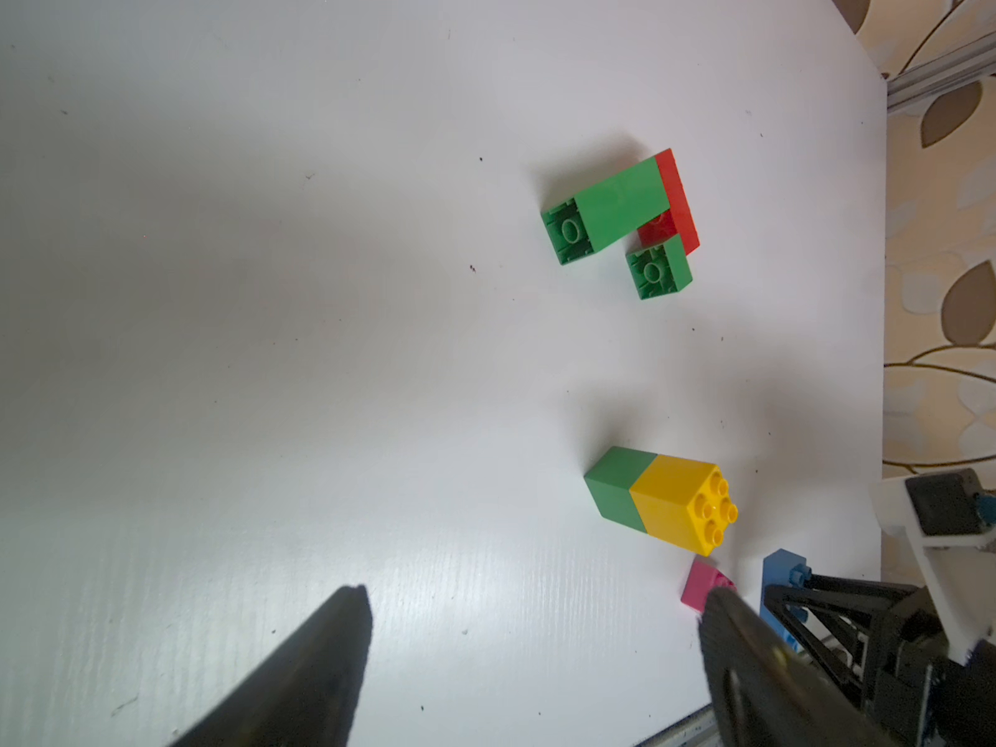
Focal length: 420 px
Q: The green brick at x=610, y=478 stays still: does the gripper need to go right to line up with it?
[a] No
[b] Yes
A: [b] Yes
Q: Judging by the picture, is the yellow brick at x=681, y=488 right of the gripper or left of it?
[a] left
[b] right
A: [b] right
